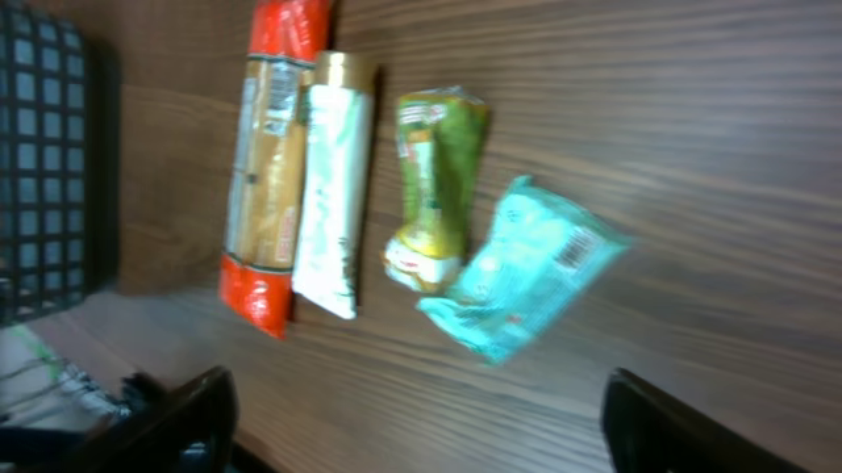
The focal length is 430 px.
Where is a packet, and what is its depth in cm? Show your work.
Location: (442, 116)
Edge pixels: (425, 292), (445, 88)
Span in pixels = √((445 - 425)² + (292 - 88)²) = 205 px
Real span ≈ 13.7 cm
Depth = focal length × real span / span in pixels = 430 × 13.7 / 205 = 28.7 cm
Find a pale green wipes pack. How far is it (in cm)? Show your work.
Location: (550, 248)
Edge pixels: (467, 345), (576, 206)
Span in pixels = √((576 - 467)² + (345 - 206)²) = 177 px
Real span ≈ 11.7 cm
Depth = focal length × real span / span in pixels = 430 × 11.7 / 177 = 28.4 cm
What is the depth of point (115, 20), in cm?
52.9
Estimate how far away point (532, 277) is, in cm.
27.7
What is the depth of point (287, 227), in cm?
37.9
